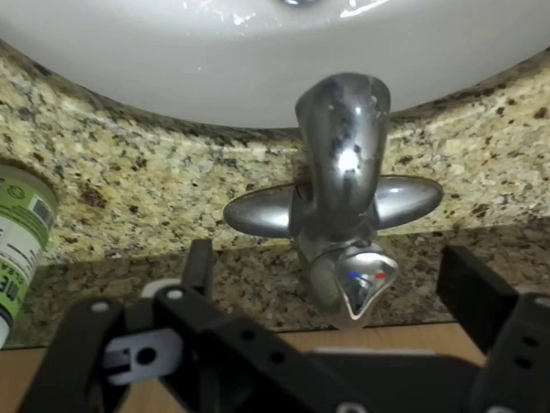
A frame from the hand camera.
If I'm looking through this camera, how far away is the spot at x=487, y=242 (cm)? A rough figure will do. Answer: 32 centimeters
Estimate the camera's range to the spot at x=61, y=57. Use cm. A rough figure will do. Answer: 25 centimeters
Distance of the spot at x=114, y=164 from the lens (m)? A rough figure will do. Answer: 0.28 meters
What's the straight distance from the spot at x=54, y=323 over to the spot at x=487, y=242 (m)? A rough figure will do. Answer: 0.34 meters
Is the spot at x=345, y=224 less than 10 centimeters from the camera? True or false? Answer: false
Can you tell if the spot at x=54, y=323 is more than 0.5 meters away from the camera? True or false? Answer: false
